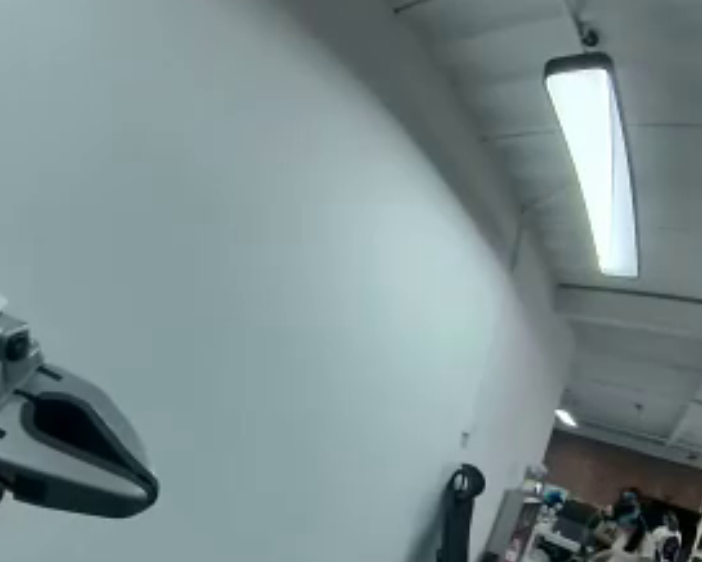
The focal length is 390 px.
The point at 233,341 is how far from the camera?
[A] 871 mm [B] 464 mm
A
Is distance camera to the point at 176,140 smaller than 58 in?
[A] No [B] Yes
B
